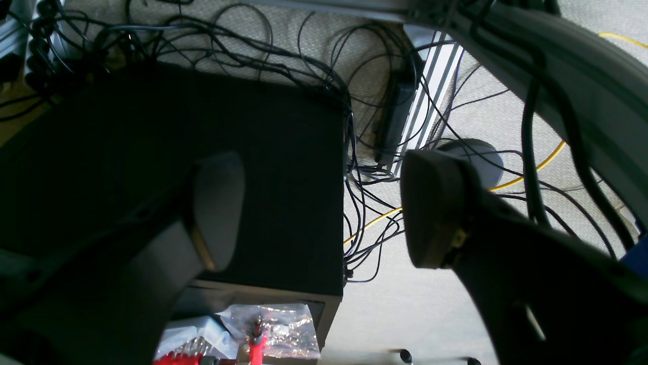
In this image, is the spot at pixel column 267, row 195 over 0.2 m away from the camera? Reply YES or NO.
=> YES
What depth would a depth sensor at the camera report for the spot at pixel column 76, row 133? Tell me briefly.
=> The depth is 0.394 m.
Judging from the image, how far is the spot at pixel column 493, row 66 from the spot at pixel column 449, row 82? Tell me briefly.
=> That's roughly 0.326 m.
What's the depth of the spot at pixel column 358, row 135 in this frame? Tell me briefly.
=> About 0.707 m.
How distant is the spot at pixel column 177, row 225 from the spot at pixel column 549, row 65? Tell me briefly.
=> It comes to 0.309 m.
